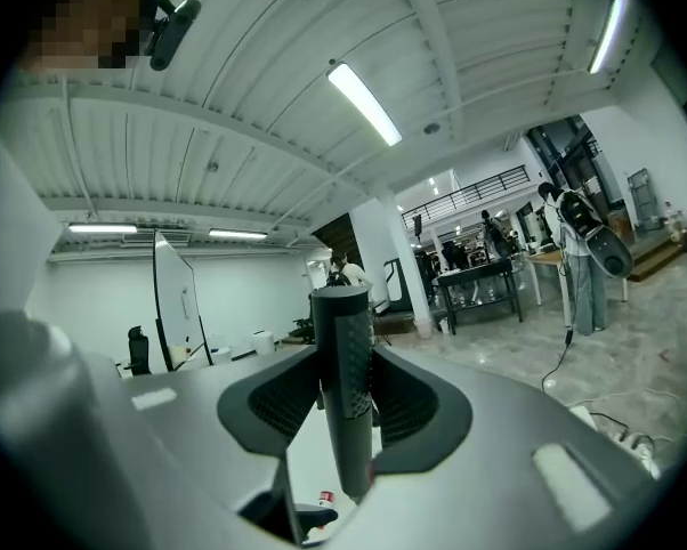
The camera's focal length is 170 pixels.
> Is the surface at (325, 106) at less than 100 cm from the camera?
nope
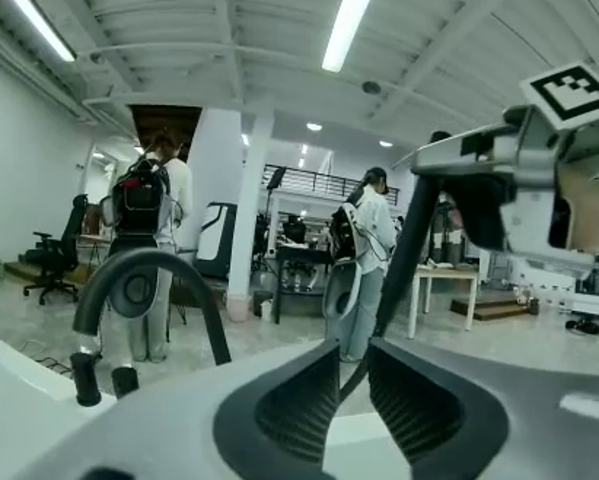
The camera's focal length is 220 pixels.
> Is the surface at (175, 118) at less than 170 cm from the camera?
nope
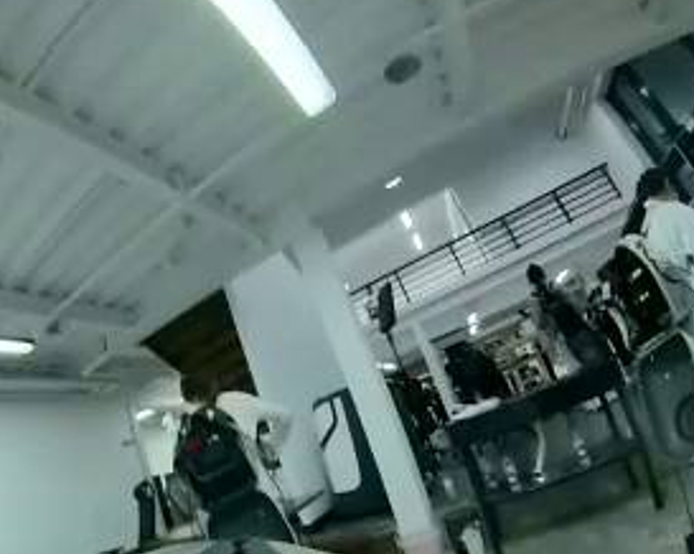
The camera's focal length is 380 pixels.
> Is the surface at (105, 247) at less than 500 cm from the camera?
yep
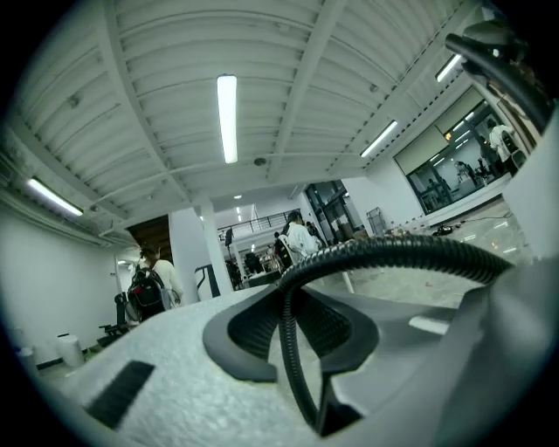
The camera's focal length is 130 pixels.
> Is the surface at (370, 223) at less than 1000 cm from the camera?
yep
